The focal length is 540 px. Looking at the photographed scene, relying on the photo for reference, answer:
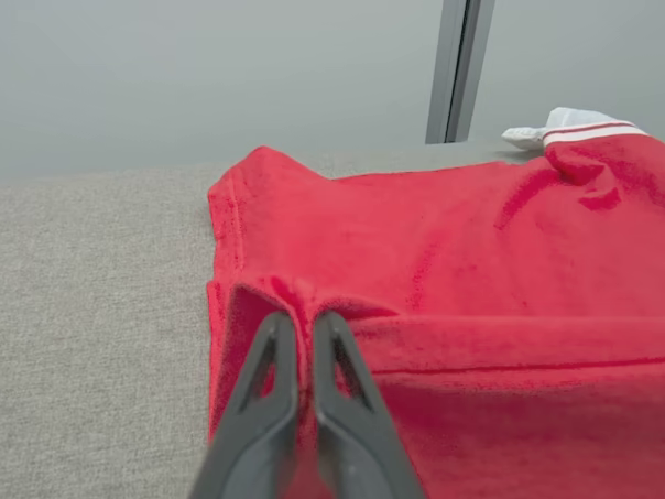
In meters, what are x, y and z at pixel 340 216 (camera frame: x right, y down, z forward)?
(0.004, -0.017, 0.297)

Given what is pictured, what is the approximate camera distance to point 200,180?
373mm

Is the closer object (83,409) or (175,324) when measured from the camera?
(83,409)

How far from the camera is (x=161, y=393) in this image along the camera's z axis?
0.202 meters

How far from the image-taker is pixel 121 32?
0.604 m

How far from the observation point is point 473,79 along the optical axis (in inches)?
28.79

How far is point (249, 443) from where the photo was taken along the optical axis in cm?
7.3

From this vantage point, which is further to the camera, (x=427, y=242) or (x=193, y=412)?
(x=427, y=242)

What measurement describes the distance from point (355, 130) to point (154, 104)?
0.252 meters

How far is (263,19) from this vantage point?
630 mm

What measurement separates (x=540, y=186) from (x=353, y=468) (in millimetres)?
309

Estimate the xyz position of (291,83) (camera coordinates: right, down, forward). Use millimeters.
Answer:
(-51, -201, 672)

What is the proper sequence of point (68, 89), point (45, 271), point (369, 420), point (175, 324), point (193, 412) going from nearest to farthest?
point (369, 420)
point (193, 412)
point (175, 324)
point (45, 271)
point (68, 89)

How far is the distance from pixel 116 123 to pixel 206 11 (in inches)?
6.67

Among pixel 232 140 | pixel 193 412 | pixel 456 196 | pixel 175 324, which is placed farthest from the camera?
pixel 232 140

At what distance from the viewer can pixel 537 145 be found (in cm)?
40.3

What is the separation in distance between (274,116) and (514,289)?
0.498m

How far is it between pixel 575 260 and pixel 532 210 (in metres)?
0.052

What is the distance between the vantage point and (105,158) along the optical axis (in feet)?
2.199

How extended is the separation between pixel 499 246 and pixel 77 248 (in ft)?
0.738

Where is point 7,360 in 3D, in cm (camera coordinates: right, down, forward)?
(-13.5, 4.6, 21.6)

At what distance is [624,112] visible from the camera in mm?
786

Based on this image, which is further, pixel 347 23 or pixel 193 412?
pixel 347 23
